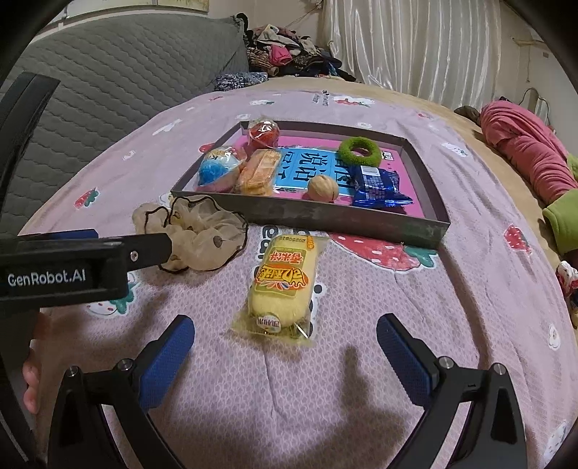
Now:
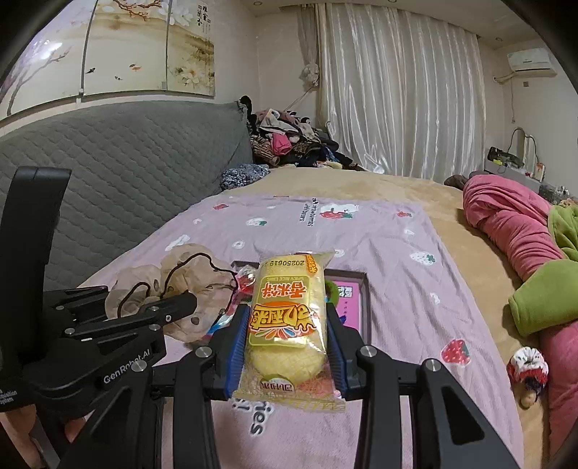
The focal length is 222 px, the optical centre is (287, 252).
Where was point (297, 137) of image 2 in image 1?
[298, 50]
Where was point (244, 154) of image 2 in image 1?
[239, 64]
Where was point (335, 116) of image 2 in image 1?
[338, 37]
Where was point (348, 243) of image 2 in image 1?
[373, 121]
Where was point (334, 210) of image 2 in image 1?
[349, 100]
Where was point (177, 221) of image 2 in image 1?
[168, 112]
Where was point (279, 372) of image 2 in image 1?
moved
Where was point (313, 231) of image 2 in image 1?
[330, 109]
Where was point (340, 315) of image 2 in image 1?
[388, 171]
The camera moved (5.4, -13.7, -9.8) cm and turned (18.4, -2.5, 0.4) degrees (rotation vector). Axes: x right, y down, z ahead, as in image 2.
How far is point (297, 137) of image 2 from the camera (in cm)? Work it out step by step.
Same point in image 1: (298, 50)
Lens distortion: too large to triangulate
Depth ≈ 175.8 cm
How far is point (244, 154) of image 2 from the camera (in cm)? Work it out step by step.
Same point in image 1: (239, 64)
Lens distortion: too large to triangulate
Depth ≈ 156.1 cm
